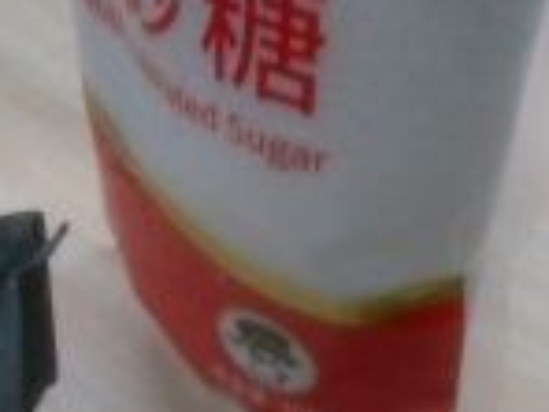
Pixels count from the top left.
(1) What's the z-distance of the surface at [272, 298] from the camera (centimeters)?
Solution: 13.8
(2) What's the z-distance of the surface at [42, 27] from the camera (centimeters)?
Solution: 34.1
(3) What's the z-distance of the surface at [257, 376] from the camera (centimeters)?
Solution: 15.9
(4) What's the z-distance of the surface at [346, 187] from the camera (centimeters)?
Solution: 11.6
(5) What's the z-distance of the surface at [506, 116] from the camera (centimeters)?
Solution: 11.1
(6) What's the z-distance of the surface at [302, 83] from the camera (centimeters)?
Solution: 11.0
